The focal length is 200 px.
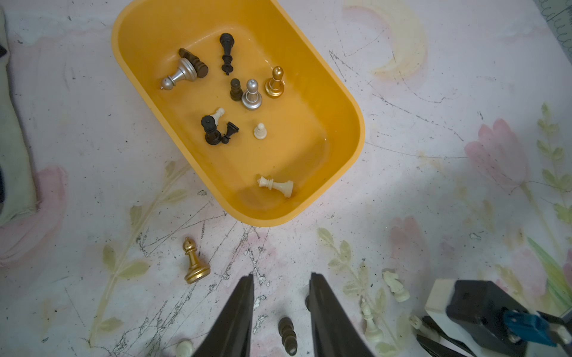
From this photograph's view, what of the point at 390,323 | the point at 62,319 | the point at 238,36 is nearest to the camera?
the point at 62,319

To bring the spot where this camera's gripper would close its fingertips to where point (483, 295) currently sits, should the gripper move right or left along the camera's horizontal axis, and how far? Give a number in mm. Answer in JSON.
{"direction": "right", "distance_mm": 140}

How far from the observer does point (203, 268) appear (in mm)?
200

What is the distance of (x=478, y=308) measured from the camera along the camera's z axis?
13.6 cm

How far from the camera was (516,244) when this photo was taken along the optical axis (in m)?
0.28

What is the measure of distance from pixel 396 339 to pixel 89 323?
327mm

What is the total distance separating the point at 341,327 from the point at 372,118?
27.2 cm

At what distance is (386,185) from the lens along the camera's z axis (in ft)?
0.88

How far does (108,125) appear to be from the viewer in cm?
22.9

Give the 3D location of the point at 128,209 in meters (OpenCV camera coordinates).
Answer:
(-0.166, 0.036, 0.217)

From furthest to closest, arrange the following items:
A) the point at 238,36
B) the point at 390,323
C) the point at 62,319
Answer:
the point at 238,36, the point at 390,323, the point at 62,319

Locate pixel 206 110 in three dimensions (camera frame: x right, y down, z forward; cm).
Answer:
(-9.2, -7.3, 24.5)

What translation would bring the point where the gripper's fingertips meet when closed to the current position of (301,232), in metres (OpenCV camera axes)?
(0.022, 0.016, 0.145)

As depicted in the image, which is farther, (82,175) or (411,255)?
(411,255)

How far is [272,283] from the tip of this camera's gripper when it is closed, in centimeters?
14.6

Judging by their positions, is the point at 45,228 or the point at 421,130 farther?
the point at 421,130

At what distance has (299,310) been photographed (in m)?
0.22

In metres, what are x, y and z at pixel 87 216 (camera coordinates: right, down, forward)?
(-0.204, 0.043, 0.210)

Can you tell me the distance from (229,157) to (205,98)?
0.251 feet

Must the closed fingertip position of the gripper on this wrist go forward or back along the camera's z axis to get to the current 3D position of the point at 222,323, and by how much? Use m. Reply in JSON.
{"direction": "back", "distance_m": 0.029}

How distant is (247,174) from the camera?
239 millimetres

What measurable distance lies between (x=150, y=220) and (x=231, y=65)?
0.19 meters

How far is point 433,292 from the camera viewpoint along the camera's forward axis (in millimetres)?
162

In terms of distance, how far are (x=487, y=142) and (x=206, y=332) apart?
1.475 feet

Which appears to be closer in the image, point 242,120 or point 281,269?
point 281,269

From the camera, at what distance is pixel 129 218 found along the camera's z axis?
215 mm

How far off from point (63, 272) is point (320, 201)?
0.904 feet
